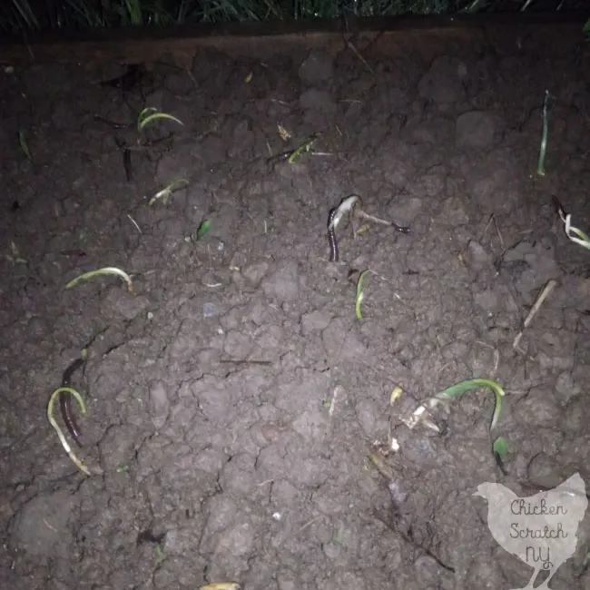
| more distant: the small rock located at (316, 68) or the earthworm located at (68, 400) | small rock |
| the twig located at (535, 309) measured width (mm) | 6 |
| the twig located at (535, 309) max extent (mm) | 65 |
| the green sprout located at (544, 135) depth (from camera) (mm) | 792 |
